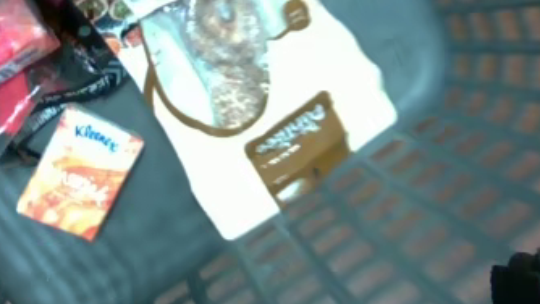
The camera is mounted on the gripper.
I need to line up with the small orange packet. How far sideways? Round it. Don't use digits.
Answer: nine centimetres left
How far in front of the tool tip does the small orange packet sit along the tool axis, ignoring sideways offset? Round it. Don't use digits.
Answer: twenty centimetres
